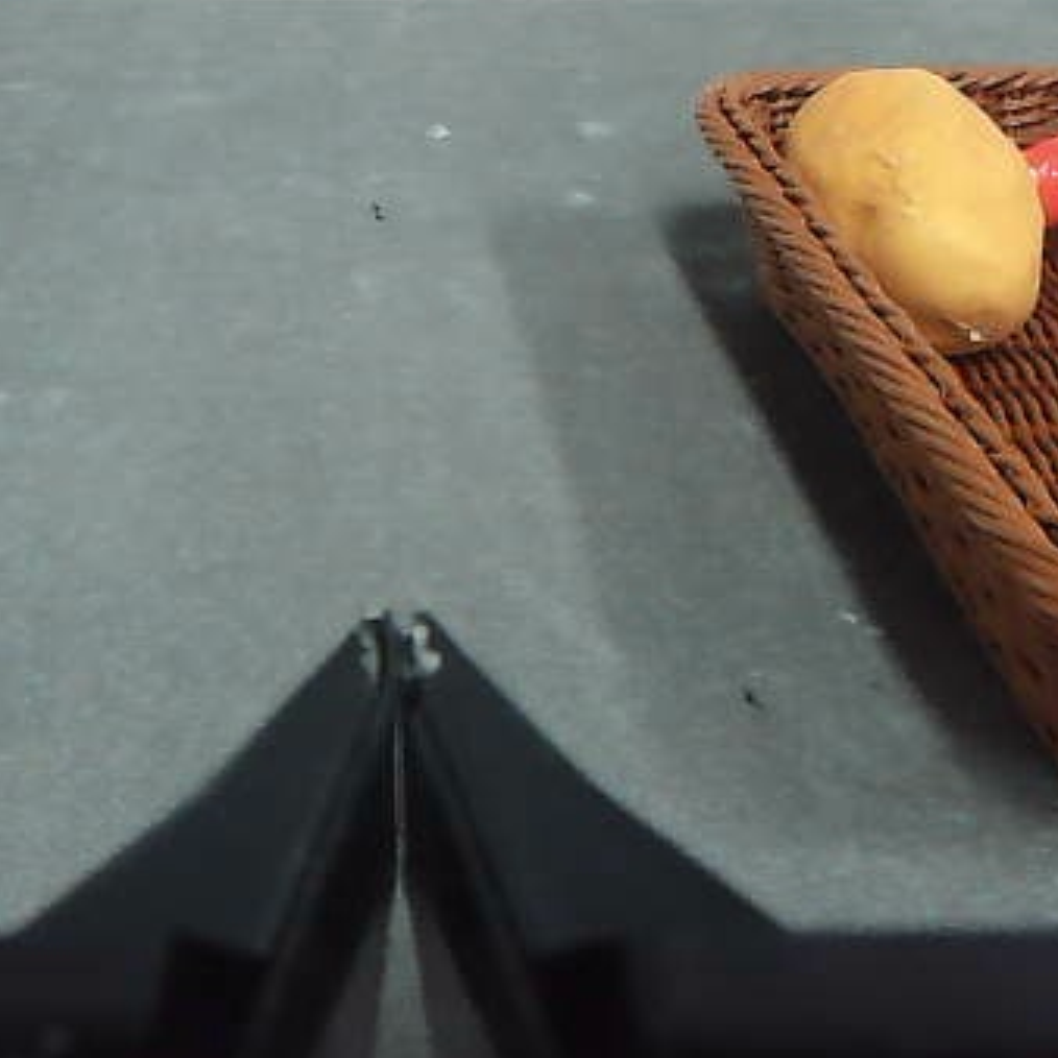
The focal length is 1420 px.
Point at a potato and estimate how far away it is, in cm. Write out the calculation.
Pixel: (915, 176)
Edges: (832, 83), (1032, 311)
Apparent span = sqrt((1032 - 832)^2 + (311 - 83)^2) = 303 px
Real span: about 8.5 cm
Depth = focal length * real span / apparent span = 1420 * 8.5 / 303 = 39.8 cm
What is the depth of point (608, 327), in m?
0.439
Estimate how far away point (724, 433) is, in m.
0.388
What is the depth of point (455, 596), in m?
0.327
